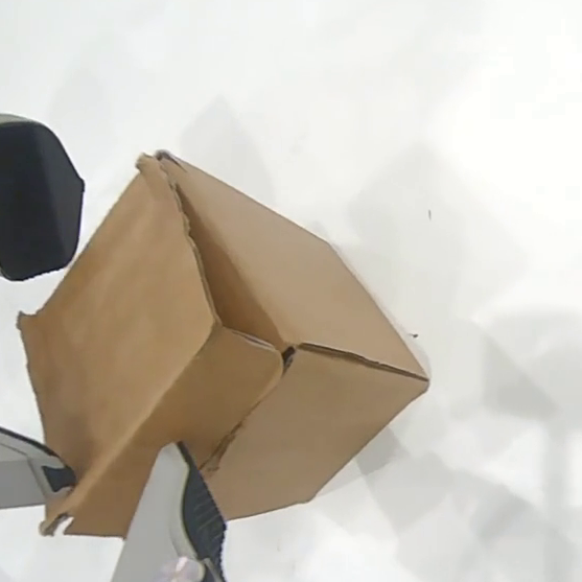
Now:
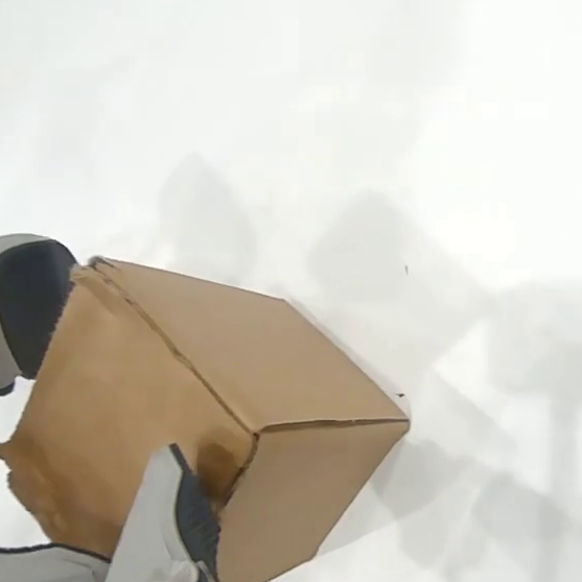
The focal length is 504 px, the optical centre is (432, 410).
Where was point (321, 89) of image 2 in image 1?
[356, 39]
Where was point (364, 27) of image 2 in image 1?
out of view
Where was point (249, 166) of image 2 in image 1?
[277, 113]
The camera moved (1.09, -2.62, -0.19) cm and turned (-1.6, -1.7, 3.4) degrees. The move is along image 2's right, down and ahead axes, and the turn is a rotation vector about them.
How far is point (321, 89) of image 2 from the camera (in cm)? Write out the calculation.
Match in image 1: (356, 39)
Lens distortion: too large to triangulate
Depth by eye ≈ 20.7 cm
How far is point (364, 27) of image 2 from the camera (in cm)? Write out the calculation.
Match in image 1: out of view, so can't triangulate
Depth by eye ≈ 19.9 cm
